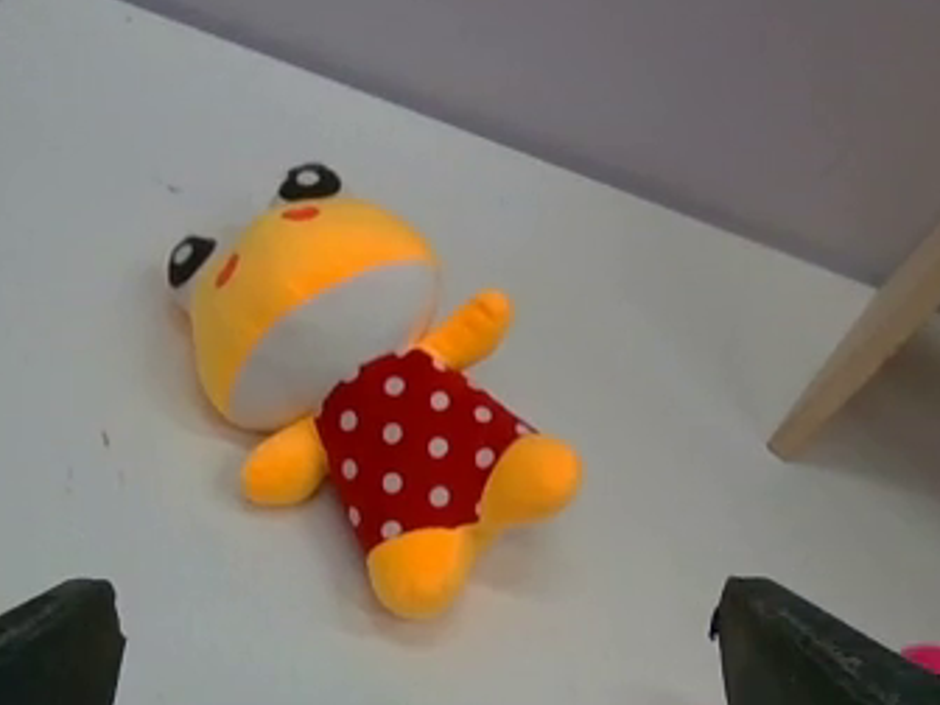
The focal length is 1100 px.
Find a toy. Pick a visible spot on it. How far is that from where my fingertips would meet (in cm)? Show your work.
Where the fingertips would meet: pixel (417, 597), depth ≈ 14.9 cm
Toy: pixel (320, 351), depth ≈ 44.6 cm
Forward = object depth - fingertip depth = 44.6 - 14.9 = 29.7 cm
Right of the fingertips ≈ -5.1 cm
Down from the fingertips ≈ -6.8 cm
Straight-line distance = √(forward² + right² + down²) = √(29.7² + (-5.1)² + (-6.8)²) = 30.9 cm
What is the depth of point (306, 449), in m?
0.458
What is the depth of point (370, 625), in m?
0.455
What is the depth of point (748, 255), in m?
0.679
